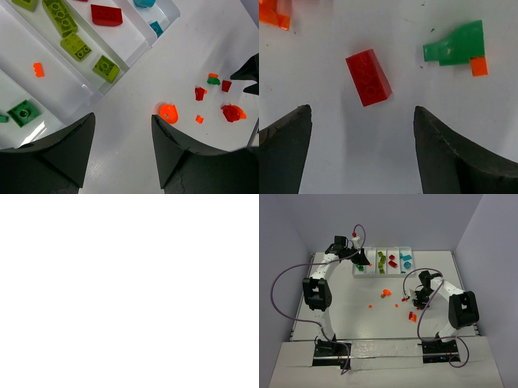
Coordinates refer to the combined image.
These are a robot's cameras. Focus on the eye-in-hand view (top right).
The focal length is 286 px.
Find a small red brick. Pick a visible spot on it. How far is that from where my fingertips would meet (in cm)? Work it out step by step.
Where the fingertips would meet: pixel (361, 112), depth ≈ 14.9 cm
Small red brick: pixel (368, 76), depth ≈ 17.2 cm
Forward = object depth − fingertip depth = 17.2 − 14.9 = 2.3 cm
Right of the fingertips ≈ 0.4 cm
Down from the fingertips ≈ -1.8 cm
Total distance = √(forward² + right² + down²) = √(2.3² + 0.4² + (-1.8)²) = 2.9 cm
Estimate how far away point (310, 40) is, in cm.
17.8
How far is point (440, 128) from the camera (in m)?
0.11
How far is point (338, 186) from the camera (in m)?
0.24
